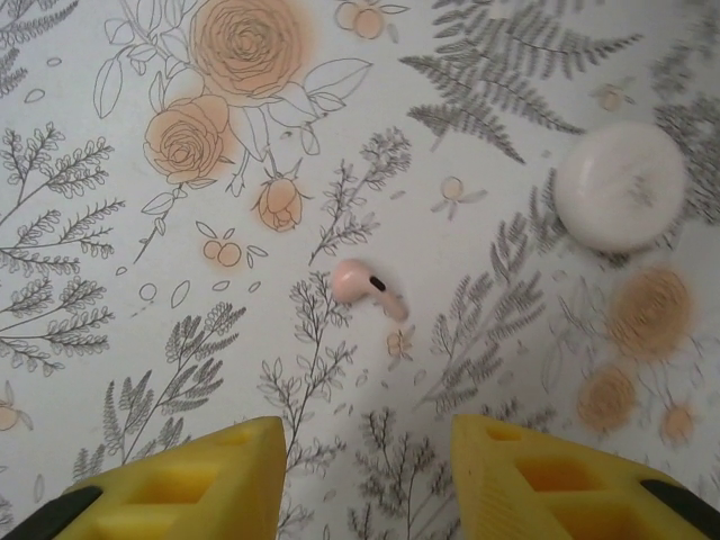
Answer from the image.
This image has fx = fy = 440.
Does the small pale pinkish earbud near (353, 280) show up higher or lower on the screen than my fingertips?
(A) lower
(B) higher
B
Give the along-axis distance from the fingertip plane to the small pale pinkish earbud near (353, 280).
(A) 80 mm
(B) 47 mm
A
